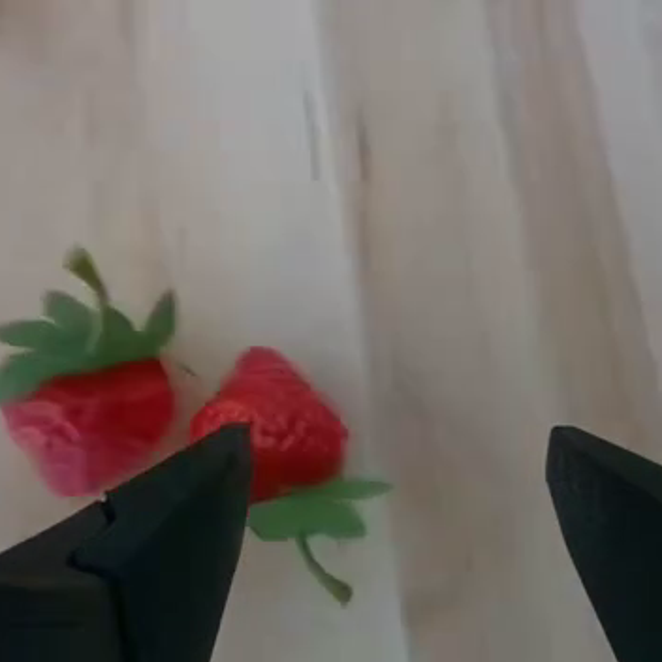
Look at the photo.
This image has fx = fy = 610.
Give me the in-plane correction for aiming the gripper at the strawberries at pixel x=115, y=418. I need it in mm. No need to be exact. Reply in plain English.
52 mm left and 5 mm up, roughly.

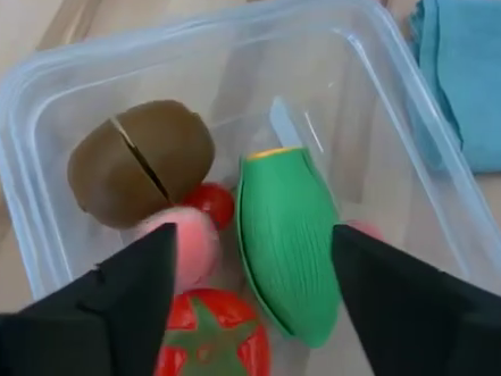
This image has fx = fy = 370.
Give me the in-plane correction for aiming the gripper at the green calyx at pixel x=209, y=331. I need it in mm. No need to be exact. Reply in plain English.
15 mm left and 46 mm down, roughly.

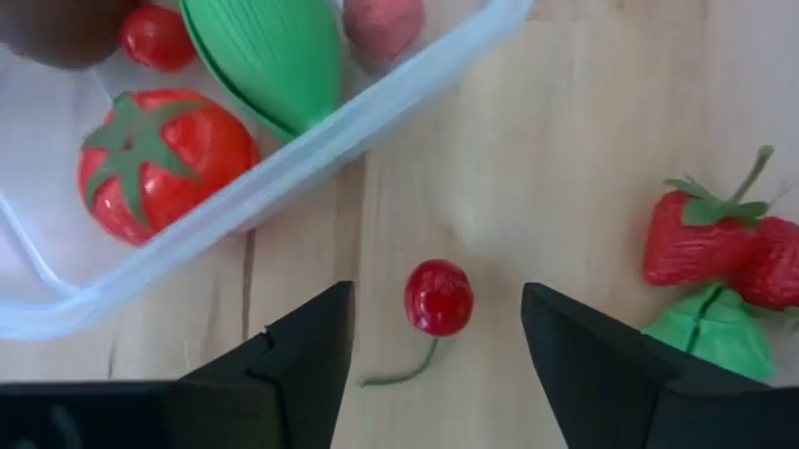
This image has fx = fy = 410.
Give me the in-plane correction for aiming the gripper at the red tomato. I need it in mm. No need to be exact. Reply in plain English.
79 mm left and 36 mm up, roughly.

